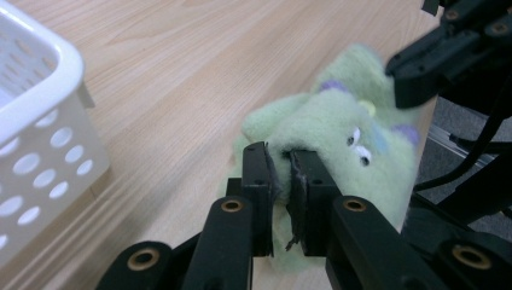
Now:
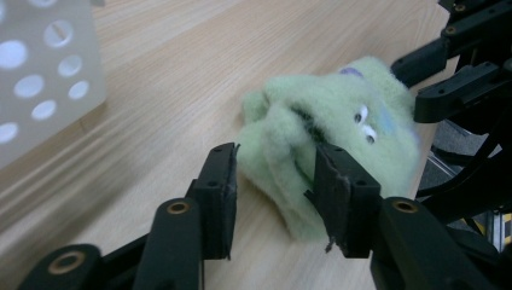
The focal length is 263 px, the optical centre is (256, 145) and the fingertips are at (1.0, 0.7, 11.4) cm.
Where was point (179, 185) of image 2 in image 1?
[178, 234]
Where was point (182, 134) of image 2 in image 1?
[178, 186]
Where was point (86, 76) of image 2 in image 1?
[89, 156]
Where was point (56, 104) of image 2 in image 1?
[67, 183]
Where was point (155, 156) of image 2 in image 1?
[155, 210]
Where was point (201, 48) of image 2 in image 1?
[189, 102]
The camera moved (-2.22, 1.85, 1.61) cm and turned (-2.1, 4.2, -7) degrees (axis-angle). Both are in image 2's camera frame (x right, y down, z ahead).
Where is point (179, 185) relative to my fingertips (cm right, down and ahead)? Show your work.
Match in image 1: (178, 234)
Lens distortion: small
With the camera's turn undone = (178, 234) rotated by (2.1, -4.2, 7) degrees = (148, 214)
Shift in x = 148 - 179 = -31 px
Pixels from centre = 148 - 256 = -108 px
Depth = (focal length · move right - pixels from centre · move ahead) / shift = (263 · (-2.22) - (-108) · 1.61) / (-31) = (-583.86 - (-173.88)) / (-31) = -409.98 / (-31) = 13.2 cm
Right of the camera = (x - centre x) · depth / focal length = (179 - 256) · 13.2 / 263 = -3.9 cm
Down from the camera = (y - centre y) · depth / focal length = (185 - 145) · 13.2 / 263 = 2.0 cm
Offset = (right, down, depth) - fingertips = (-3.9, 2.0, 13.2) - (1.0, 0.7, 11.4) = (-4.9, 1.3, 1.8) cm
Between the fingers? maybe
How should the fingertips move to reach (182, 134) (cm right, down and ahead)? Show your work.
Match in image 1: (178, 186)
Lens distortion: small
With the camera's turn undone = (178, 186) rotated by (2.1, -4.2, 7) degrees = (153, 166)
Shift in y = 166 - 134 = 32 px
Pixels from centre = 166 - 145 = 21 px
Depth = (focal length · move down - pixels from centre · move ahead) / shift = (263 · 1.85 - 21 · 1.61) / 32 = (486.55 - 33.81) / 32 = 452.74 / 32 = 14.1 cm
Right of the camera = (x - centre x) · depth / focal length = (182 - 256) · 14.1 / 263 = -4.0 cm
Down from the camera = (y - centre y) · depth / focal length = (134 - 145) · 14.1 / 263 = -0.6 cm
Offset = (right, down, depth) - fingertips = (-4.0, -0.6, 14.1) - (1.0, 0.7, 11.4) = (-5.0, -1.3, 2.7) cm
Between the fingers? no
